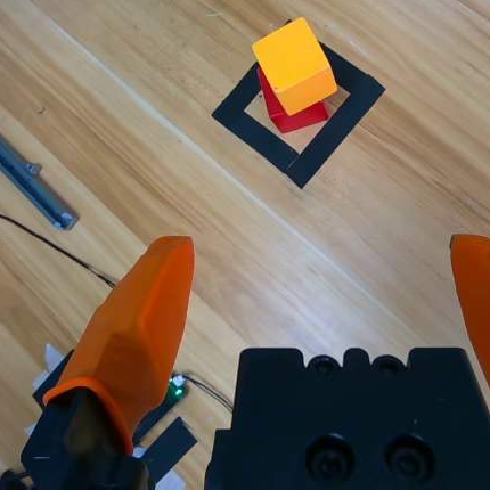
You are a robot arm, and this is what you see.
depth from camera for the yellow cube About 279 mm
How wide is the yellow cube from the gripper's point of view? About 38 mm
